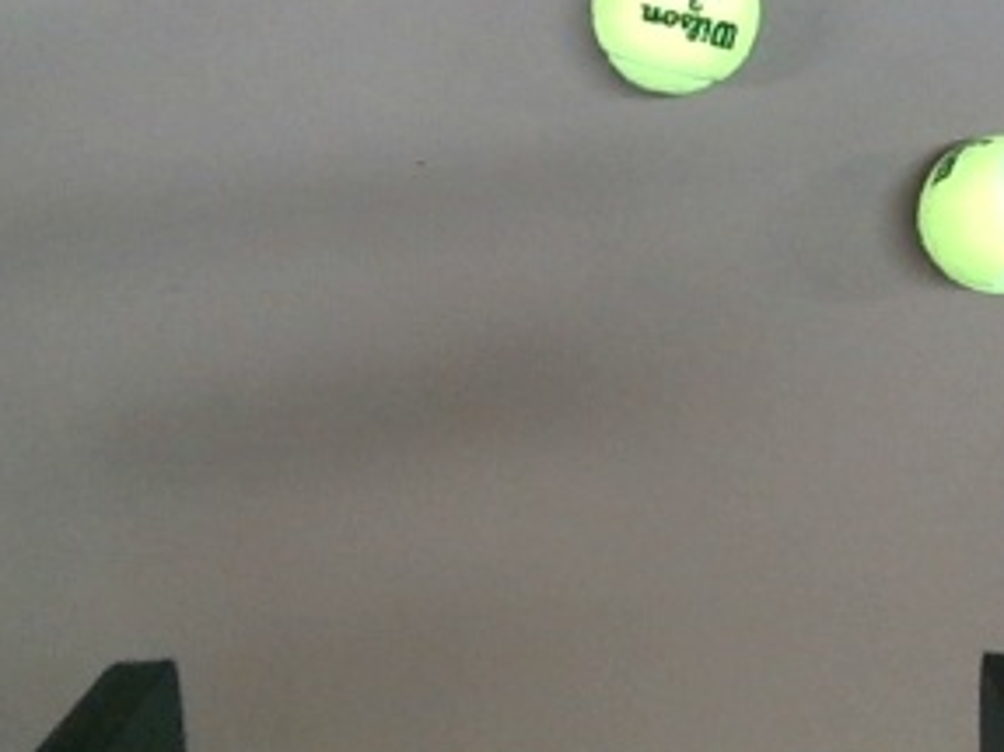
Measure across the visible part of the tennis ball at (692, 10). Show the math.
True span ≈ 6.6 cm
Edges: (592, 10), (757, 10)
Span in the image = 757 − 592 = 165 px
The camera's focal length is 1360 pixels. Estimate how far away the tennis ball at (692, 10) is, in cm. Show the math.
Distance = focal length × true span ÷ span in the image = 1360 × 6.6 ÷ 165 = 54.4 cm
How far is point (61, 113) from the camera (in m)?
0.61
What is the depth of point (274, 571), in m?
0.65
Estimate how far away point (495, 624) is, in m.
0.66
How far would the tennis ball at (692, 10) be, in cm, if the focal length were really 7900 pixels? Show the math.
Distance = focal length × true span ÷ span in the image = 7900 × 6.6 ÷ 165 = 316.0 cm
